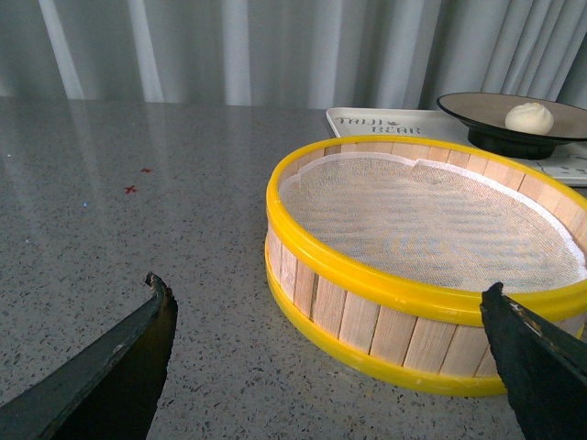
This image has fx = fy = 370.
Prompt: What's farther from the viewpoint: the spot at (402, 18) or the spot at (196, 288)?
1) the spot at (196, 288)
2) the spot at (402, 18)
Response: 2

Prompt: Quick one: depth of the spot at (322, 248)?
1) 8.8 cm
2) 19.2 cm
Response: 2

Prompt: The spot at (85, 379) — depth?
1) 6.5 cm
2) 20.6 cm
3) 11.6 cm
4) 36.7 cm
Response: 1

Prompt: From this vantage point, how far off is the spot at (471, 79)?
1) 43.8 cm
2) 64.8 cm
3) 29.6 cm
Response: 2

